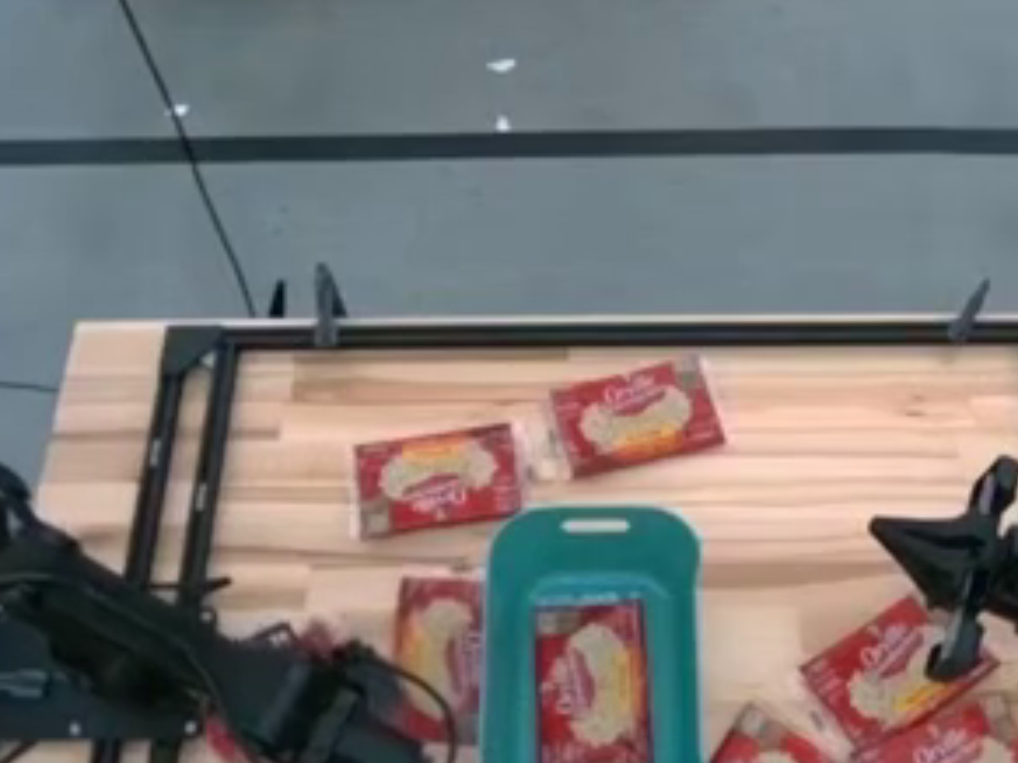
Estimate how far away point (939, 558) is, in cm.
82.7
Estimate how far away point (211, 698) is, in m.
0.73
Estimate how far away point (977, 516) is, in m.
0.83
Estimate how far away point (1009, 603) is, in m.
0.82
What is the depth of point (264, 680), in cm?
75.1
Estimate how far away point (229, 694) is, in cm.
73.7
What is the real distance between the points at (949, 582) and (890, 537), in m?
0.06
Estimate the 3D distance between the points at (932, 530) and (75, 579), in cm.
59.0
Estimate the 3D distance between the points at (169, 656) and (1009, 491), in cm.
60.8
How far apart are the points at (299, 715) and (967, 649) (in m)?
0.47
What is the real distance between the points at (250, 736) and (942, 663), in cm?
48.0
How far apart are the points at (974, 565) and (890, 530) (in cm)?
7.0
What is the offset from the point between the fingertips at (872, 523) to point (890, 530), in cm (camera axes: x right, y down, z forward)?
1.1, 0.5, -0.9
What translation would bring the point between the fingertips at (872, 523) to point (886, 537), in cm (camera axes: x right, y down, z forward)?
0.9, 1.0, -0.7
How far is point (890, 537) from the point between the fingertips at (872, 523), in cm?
1.8
